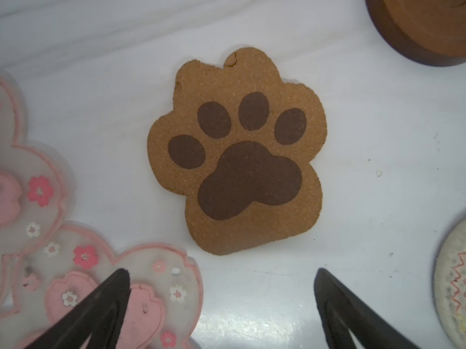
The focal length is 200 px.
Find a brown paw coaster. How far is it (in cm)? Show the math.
Position in the image: (235, 144)
Edges: (218, 67), (265, 242)
Span in pixels = √((265 - 218)² + (242 - 67)²) = 181 px
Actual span ≈ 11.4 cm
Distance = focal length · actual span / span in pixels = 200 · 11.4 / 181 = 12.6 cm
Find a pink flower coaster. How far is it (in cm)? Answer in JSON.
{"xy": [4, 187], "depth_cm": 12.8}
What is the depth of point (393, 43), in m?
0.137
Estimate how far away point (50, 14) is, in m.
0.135
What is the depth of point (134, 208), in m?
0.131
